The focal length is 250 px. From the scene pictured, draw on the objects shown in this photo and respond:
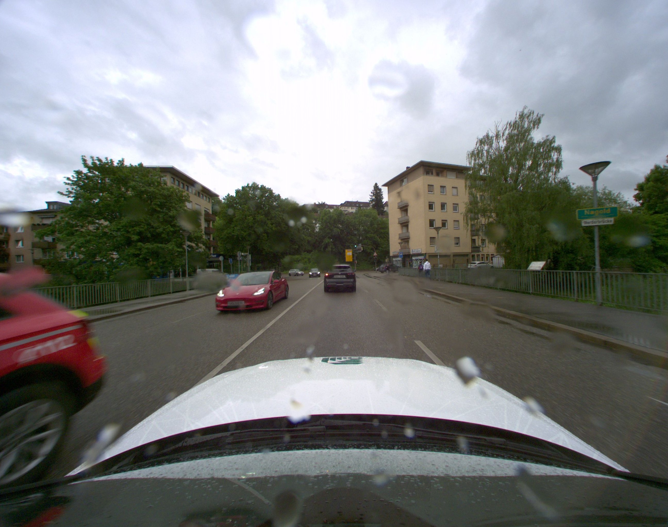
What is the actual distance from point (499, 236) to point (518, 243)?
2.88 metres

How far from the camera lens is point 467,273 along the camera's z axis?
15.5m

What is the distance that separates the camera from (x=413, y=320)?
667 cm

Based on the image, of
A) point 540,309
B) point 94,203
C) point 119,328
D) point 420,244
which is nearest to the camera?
point 119,328

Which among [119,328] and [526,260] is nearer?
[119,328]

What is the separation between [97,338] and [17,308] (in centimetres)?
60

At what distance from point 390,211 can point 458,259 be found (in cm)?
1577

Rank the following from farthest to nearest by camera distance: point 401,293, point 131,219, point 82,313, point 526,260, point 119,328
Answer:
point 526,260, point 131,219, point 401,293, point 119,328, point 82,313

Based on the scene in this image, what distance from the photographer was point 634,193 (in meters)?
56.3

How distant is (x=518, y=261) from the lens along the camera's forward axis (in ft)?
91.7

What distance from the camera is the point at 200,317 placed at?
7.90 m

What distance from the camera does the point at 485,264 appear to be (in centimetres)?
3961

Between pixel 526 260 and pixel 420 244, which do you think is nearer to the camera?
pixel 526 260

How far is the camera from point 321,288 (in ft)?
53.6

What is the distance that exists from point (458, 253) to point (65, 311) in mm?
46248

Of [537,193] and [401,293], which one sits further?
[537,193]

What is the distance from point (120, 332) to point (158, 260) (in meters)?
27.7

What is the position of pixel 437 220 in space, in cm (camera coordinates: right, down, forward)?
(1623, -668, 4104)

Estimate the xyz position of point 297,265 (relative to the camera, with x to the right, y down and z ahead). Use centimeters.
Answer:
(-1249, 96, 7658)

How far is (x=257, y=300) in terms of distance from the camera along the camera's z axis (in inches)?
347

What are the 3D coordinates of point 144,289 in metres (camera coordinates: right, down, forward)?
(-2.03, 0.28, 2.61)

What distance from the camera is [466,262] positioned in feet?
141

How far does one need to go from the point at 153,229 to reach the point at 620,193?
52039 millimetres
